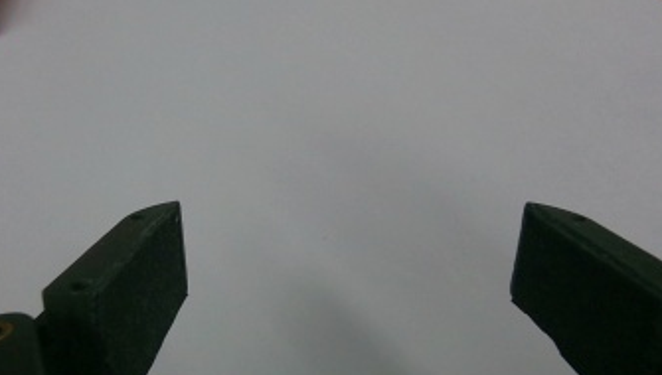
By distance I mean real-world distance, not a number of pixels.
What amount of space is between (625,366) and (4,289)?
0.547ft

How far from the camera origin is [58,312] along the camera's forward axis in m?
0.060

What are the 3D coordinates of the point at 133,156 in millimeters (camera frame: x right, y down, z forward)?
(-80, -12, 171)

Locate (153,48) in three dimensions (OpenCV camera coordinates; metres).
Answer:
(-0.088, -0.069, 0.210)

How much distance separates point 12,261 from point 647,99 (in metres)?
0.315

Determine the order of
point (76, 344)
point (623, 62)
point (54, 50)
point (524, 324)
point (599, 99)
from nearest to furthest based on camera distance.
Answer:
point (76, 344), point (524, 324), point (54, 50), point (599, 99), point (623, 62)

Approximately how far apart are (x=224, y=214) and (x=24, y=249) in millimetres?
69

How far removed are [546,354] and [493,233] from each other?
0.159 feet

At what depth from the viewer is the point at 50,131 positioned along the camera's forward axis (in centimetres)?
17.2

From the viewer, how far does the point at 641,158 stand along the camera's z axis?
0.220 m

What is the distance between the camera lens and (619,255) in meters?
0.076

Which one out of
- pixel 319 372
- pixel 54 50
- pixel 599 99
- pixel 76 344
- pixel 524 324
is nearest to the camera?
pixel 76 344

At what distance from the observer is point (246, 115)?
19.4cm

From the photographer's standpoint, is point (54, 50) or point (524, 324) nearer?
point (524, 324)

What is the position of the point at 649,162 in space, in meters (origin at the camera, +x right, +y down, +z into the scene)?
(0.157, -0.012, 0.219)

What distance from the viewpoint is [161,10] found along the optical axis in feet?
0.745

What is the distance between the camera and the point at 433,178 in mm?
191

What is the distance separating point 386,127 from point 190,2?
13.1cm

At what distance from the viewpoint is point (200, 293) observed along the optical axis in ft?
0.472

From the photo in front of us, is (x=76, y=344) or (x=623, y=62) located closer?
(x=76, y=344)

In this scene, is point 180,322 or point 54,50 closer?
point 180,322

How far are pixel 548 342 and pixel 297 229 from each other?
0.325ft

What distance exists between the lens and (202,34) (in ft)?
0.726
